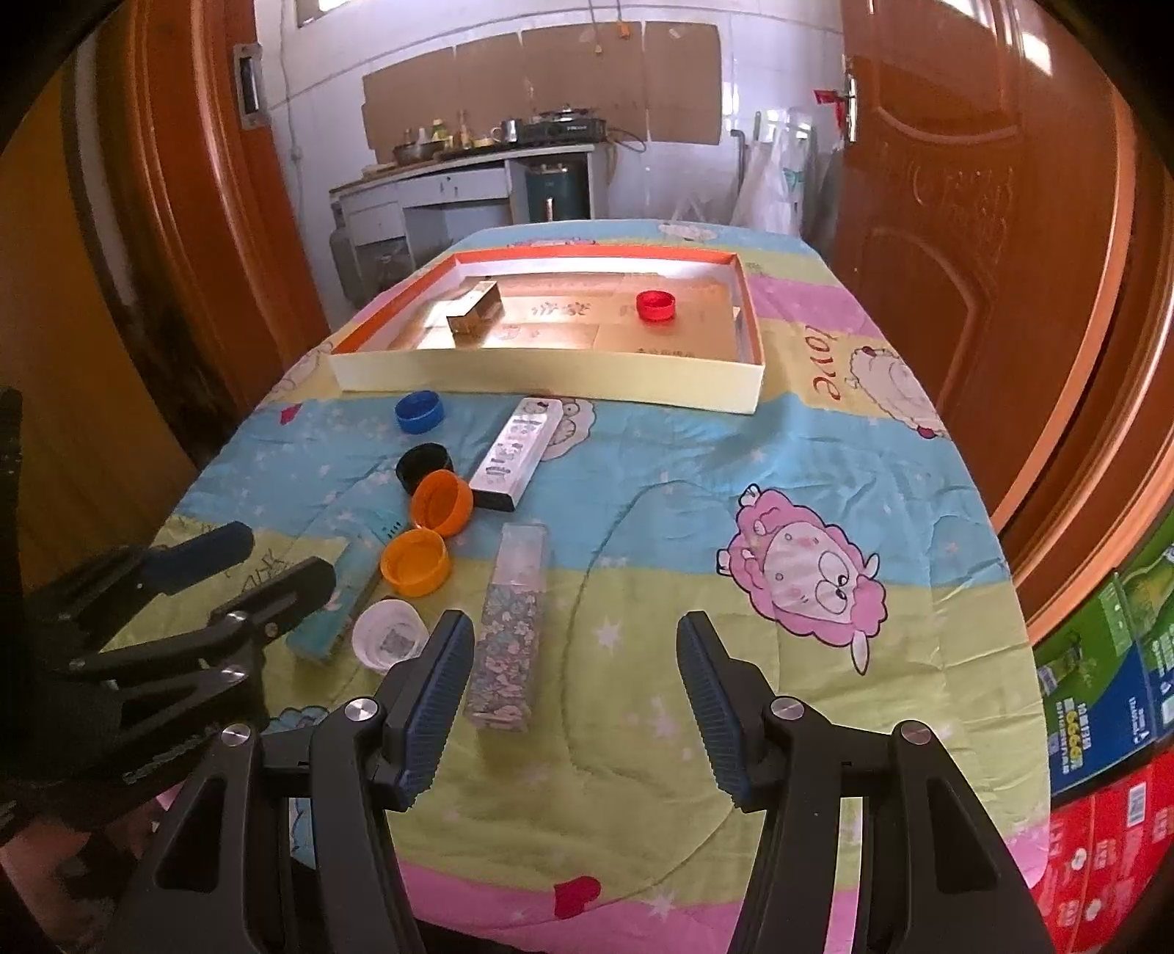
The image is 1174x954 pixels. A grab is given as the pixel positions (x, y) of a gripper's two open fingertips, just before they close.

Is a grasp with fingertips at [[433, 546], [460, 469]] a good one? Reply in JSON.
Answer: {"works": false, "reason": "finger_hits_object"}

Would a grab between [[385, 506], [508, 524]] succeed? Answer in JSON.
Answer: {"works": true}

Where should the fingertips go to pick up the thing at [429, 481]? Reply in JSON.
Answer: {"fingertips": [[387, 509], [491, 541]]}

